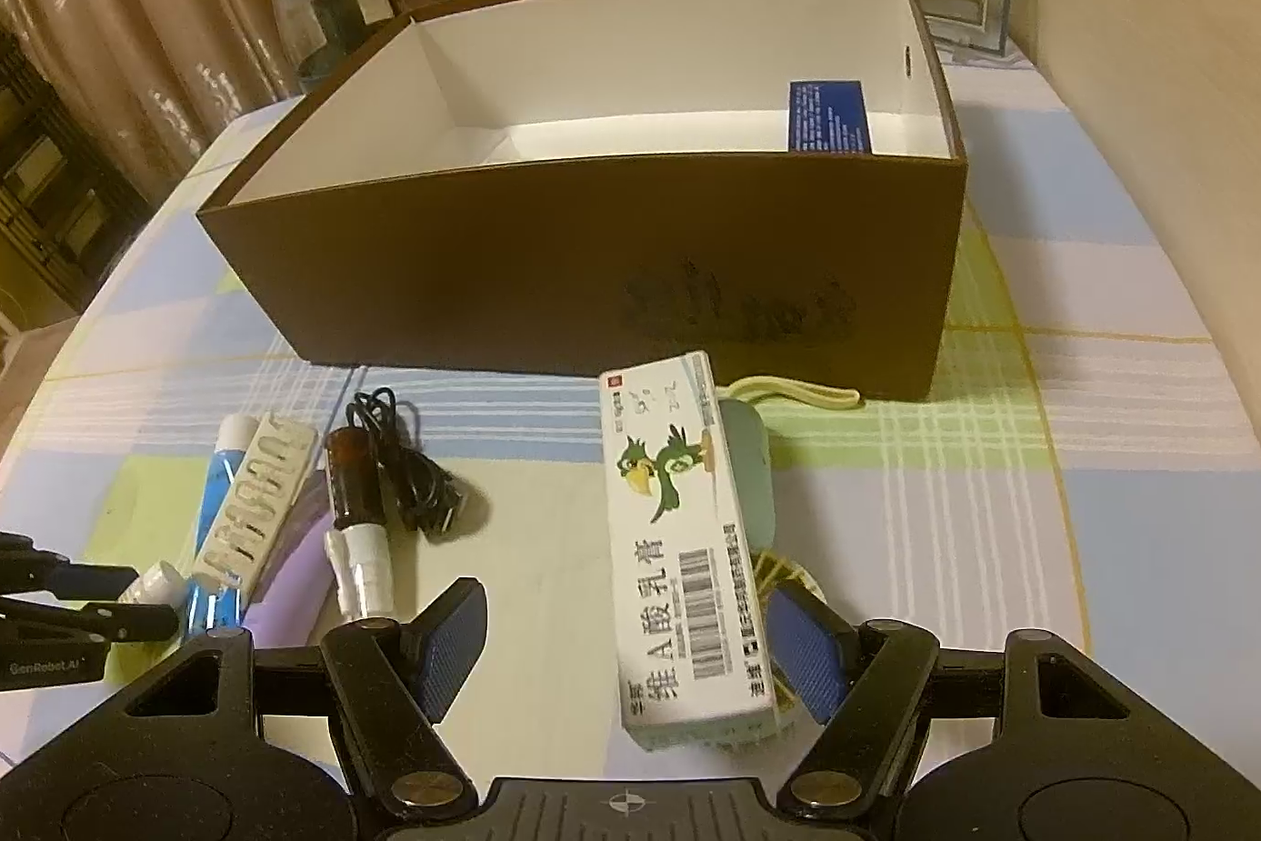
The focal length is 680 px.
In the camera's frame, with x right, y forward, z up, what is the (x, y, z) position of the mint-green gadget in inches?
[1.8, 10.0, -0.1]
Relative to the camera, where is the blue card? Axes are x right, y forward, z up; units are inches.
[3.8, 11.7, 6.1]
